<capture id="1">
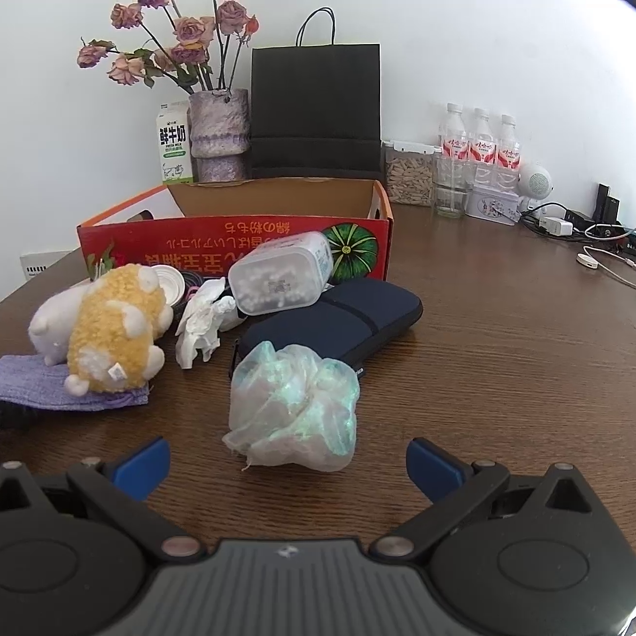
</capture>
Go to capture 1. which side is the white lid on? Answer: left
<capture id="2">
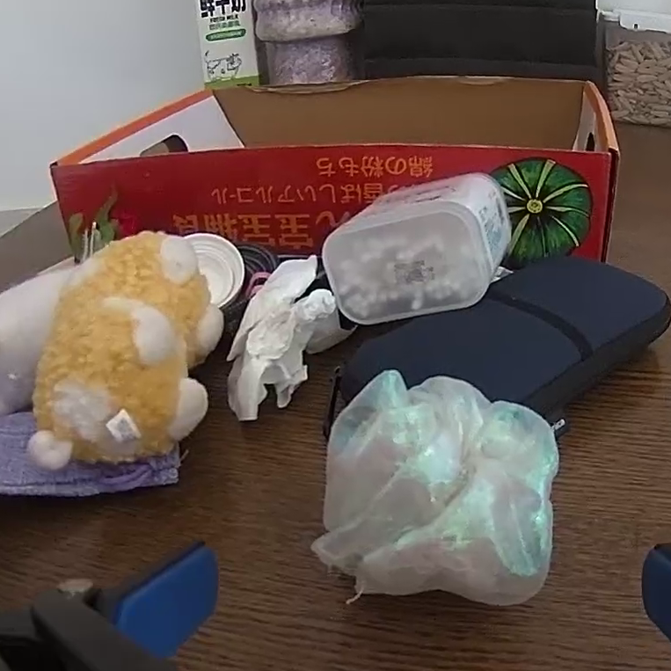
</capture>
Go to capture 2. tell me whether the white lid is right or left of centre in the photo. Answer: left
